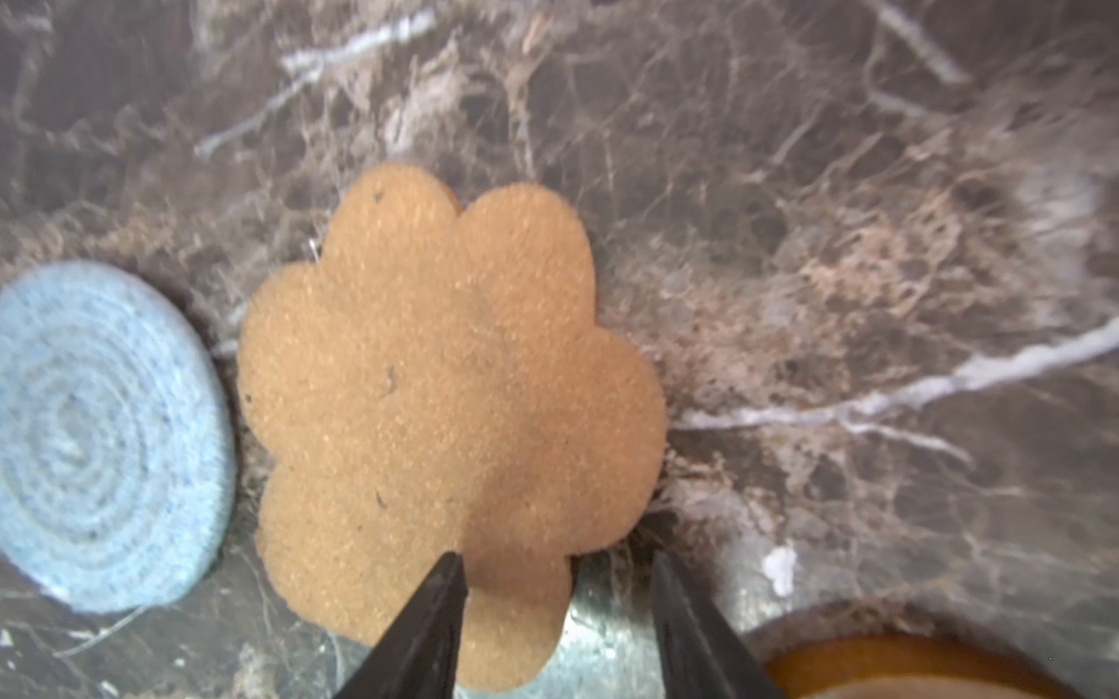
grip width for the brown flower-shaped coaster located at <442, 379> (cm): 11.6
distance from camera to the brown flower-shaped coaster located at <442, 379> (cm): 10.0
